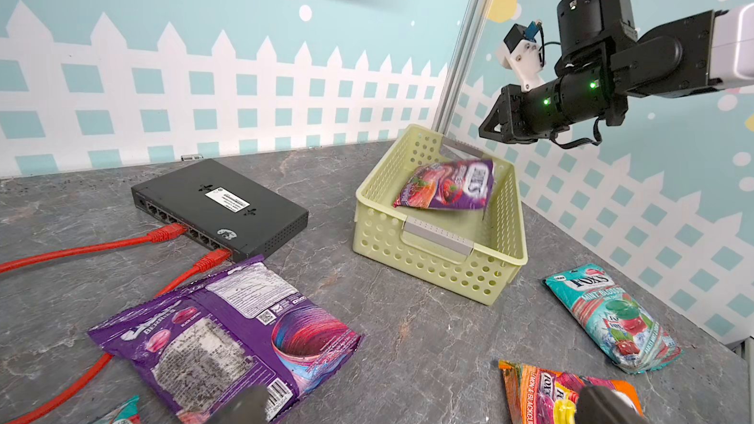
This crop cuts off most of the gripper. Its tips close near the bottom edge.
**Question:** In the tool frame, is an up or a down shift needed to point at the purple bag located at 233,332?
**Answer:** Down.

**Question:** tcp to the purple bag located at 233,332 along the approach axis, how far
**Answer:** ~13.5 cm.

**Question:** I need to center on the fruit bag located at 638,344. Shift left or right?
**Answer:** Right.

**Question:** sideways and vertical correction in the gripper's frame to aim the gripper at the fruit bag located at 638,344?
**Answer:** 27.3 cm to the right, 21.6 cm down.

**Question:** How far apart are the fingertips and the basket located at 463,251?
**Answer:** ~26.4 cm.

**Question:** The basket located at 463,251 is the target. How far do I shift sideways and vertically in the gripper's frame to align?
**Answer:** 5.0 cm to the right, 9.6 cm down.

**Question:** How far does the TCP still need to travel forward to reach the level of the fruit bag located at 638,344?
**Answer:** ~23.0 cm.

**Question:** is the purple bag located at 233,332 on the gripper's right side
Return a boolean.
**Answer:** False

